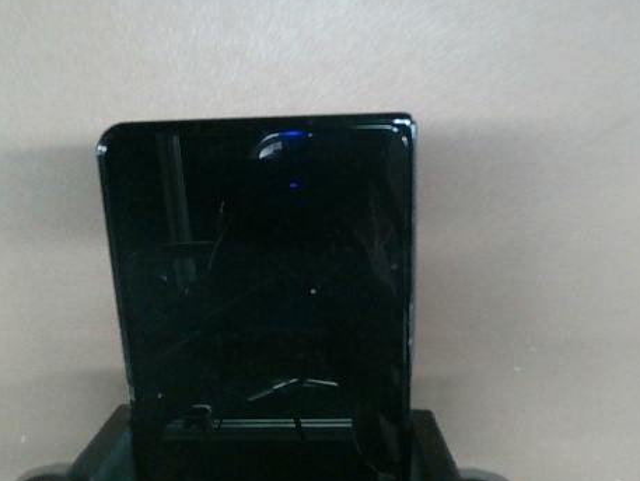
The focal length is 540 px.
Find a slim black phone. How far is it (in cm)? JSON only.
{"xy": [261, 230], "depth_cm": 12.4}
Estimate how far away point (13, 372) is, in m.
0.18
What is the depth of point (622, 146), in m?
0.16
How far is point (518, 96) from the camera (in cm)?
16.1
